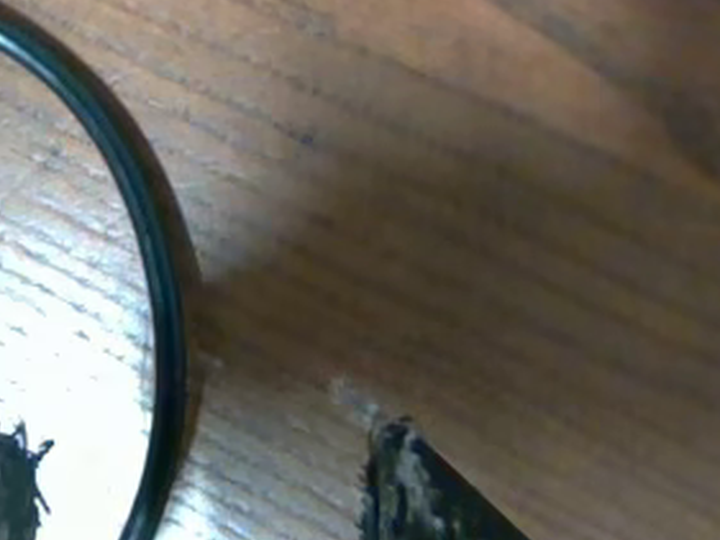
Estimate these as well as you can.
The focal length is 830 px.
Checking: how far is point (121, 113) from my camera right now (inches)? around 4.7 inches
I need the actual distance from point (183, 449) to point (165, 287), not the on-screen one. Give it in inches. around 1.0 inches
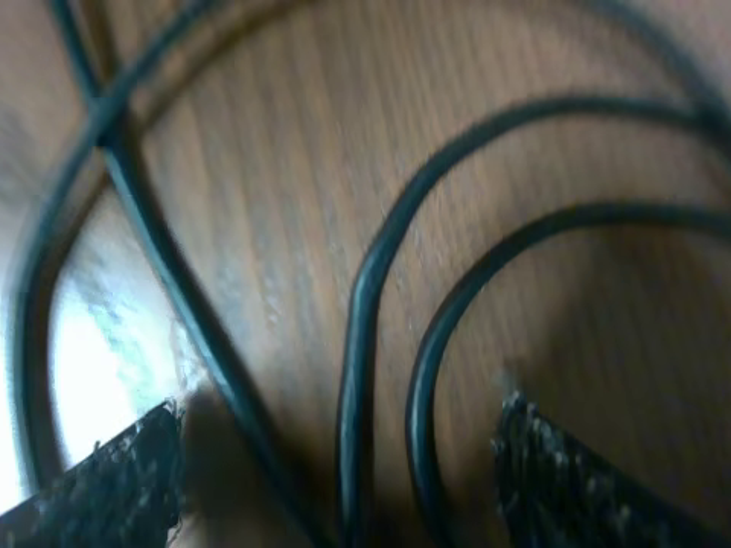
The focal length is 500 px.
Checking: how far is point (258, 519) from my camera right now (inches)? around 4.0 inches
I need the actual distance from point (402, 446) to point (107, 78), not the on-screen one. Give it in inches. around 4.0 inches
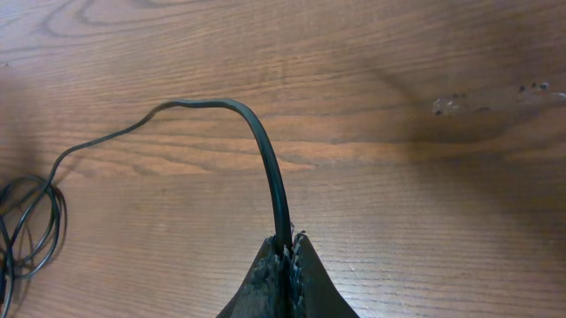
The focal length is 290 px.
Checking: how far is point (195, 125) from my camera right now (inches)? around 12.0 inches
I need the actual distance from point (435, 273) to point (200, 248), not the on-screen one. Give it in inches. around 7.8 inches
